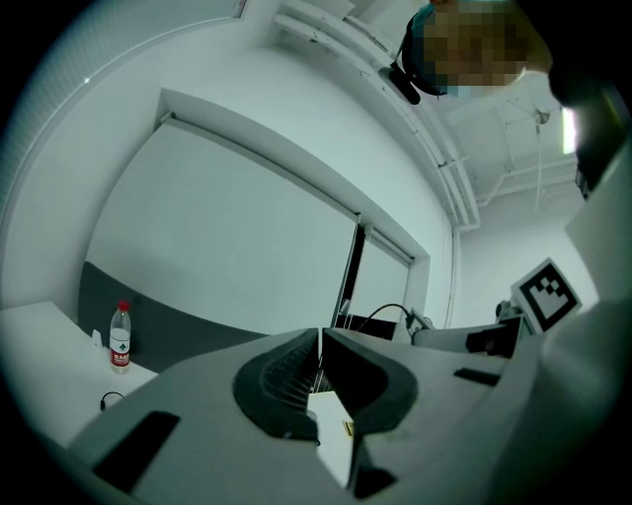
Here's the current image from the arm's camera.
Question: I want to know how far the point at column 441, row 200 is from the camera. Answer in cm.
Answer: 165.5 centimeters.

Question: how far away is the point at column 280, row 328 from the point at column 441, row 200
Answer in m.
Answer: 2.423 meters.

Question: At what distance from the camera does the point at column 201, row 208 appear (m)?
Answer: 0.510 meters.

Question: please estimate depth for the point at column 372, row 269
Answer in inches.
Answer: 41.0 inches.

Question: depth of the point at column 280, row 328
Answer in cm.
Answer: 63.1 centimeters.

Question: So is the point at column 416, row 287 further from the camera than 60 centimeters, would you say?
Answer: Yes.

